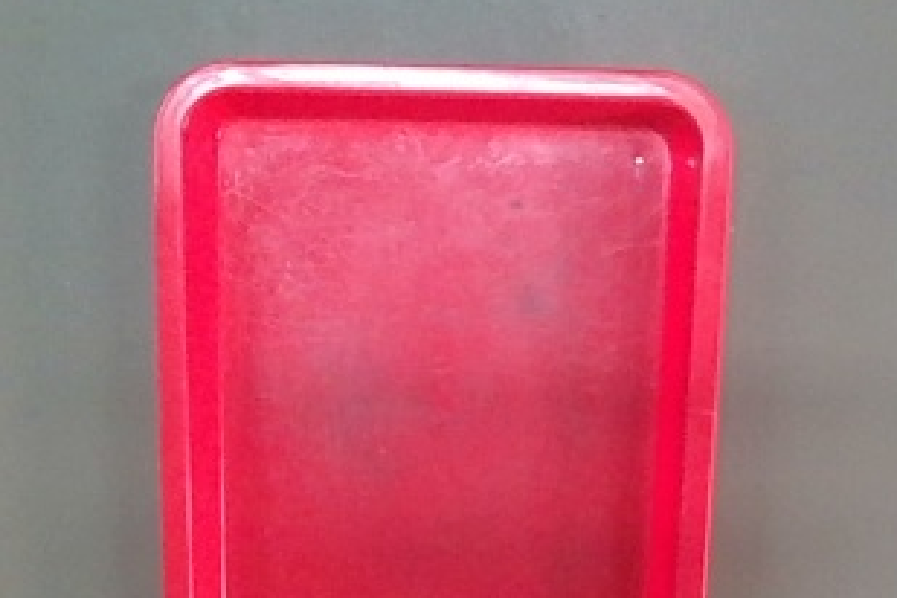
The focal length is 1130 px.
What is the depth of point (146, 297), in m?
0.555
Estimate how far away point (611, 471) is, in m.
0.566
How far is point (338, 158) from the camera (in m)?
0.540
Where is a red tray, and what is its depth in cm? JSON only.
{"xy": [442, 277], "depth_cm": 55.0}
